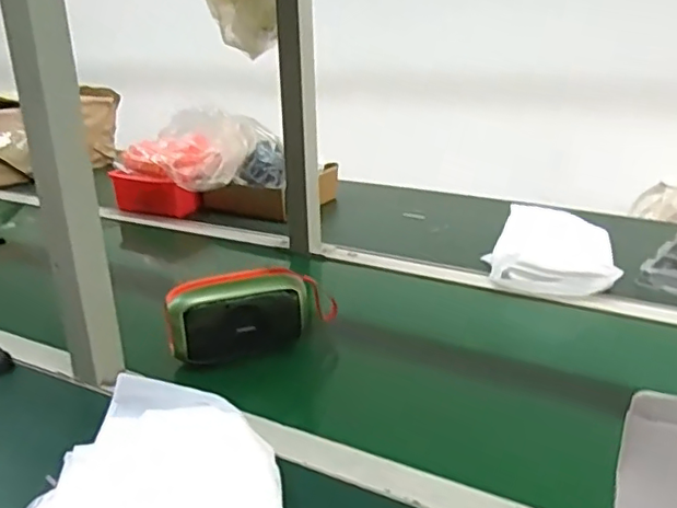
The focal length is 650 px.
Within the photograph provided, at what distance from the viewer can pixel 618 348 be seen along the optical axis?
93.4cm

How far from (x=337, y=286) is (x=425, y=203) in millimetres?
279

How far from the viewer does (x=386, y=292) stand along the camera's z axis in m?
1.075

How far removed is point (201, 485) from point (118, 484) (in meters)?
0.066

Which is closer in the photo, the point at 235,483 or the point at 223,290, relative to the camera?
the point at 235,483

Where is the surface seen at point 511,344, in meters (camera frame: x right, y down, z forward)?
(0.267, 0.139, 1.004)

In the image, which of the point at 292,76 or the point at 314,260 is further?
the point at 314,260

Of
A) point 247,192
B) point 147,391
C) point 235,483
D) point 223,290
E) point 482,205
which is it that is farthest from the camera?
point 247,192

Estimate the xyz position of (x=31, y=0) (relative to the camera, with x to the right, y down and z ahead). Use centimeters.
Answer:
(-27.0, -22.2, 57.1)

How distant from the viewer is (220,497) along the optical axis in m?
0.525

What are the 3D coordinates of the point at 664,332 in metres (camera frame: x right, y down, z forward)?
(0.450, 0.108, 0.897)

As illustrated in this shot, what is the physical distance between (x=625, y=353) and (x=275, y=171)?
0.721m

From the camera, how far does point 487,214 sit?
120.0 cm

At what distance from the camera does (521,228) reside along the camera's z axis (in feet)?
3.685

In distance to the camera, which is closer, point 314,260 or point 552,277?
point 552,277

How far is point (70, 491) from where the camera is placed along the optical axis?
529 millimetres

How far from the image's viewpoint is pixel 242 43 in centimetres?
100.2

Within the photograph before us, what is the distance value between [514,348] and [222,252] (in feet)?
1.844

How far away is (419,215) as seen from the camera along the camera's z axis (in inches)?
50.40

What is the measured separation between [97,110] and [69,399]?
3.938 feet

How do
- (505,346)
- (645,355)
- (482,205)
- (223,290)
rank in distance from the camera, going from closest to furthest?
(223,290), (645,355), (505,346), (482,205)

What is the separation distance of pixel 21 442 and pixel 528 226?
84.4cm

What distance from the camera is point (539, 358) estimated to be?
99.2cm
